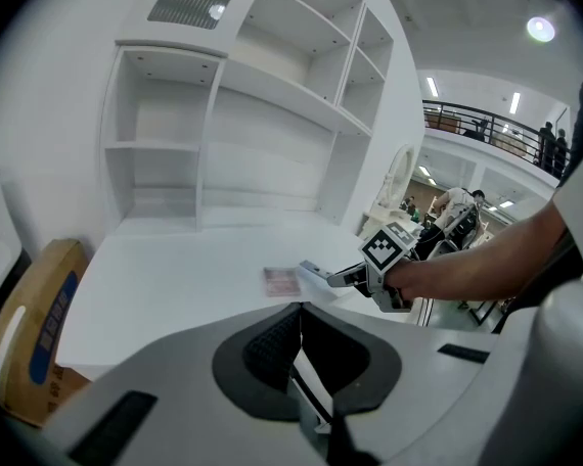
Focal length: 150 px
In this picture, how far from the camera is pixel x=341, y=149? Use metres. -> 0.797 metres
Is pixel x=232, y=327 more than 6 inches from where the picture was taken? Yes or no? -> no
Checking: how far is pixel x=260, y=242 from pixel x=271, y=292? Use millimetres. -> 207 millimetres
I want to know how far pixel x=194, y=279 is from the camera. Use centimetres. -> 29.8 centimetres
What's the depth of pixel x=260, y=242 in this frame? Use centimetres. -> 49.6 centimetres
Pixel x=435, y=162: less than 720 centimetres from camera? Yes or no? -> yes
